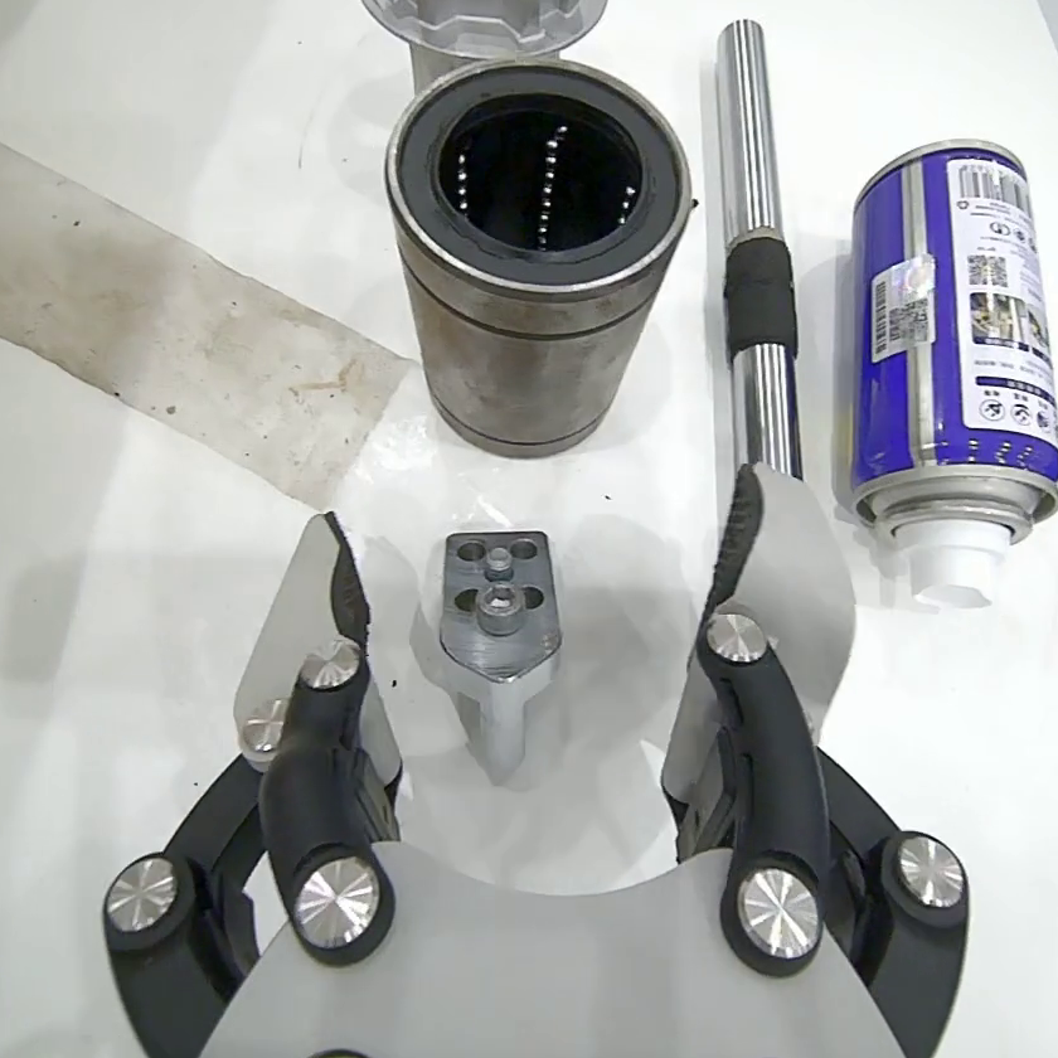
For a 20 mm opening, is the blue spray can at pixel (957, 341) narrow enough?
no
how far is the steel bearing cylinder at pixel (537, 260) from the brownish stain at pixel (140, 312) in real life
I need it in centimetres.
13 cm or so.
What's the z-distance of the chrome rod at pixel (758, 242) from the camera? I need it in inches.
6 in, roughly.
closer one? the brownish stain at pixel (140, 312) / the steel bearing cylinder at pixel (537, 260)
I'd say the steel bearing cylinder.
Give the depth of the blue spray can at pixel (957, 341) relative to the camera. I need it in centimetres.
13 cm from the camera.
